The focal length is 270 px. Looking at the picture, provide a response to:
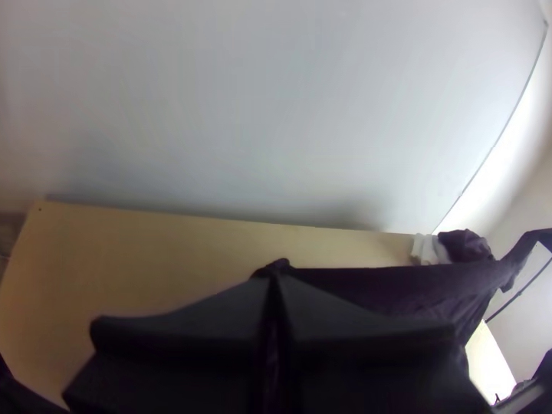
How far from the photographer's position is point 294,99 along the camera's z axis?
546 mm

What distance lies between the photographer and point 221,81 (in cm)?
47.6

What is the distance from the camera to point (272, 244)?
22.10 inches

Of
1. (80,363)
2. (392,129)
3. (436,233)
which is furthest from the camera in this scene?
(436,233)

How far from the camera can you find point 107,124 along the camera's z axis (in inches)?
17.73

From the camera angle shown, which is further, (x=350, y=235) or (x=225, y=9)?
(x=350, y=235)

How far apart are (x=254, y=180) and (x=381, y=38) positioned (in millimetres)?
474

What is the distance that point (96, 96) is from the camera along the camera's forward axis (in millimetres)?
404

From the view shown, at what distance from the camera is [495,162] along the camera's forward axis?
945 mm

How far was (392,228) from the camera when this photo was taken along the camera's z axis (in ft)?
3.303

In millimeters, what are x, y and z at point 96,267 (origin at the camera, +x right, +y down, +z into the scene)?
(-296, 98, 357)

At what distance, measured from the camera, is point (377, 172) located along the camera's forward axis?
2.537 feet

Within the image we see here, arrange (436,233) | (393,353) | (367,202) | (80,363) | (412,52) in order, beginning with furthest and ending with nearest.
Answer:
(436,233) → (367,202) → (412,52) → (80,363) → (393,353)

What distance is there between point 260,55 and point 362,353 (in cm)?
53.4

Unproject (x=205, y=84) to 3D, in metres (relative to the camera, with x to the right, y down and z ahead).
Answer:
(-0.137, -0.242, 0.470)

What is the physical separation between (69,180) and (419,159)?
40.30 inches

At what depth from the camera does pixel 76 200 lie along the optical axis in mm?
525

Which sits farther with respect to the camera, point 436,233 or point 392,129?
point 436,233

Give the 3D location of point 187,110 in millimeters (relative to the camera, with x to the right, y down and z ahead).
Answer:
(-180, -199, 493)

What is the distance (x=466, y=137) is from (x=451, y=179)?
0.197 m

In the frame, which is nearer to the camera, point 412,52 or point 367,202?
point 412,52

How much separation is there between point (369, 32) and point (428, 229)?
96.6 cm

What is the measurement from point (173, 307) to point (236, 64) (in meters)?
0.453
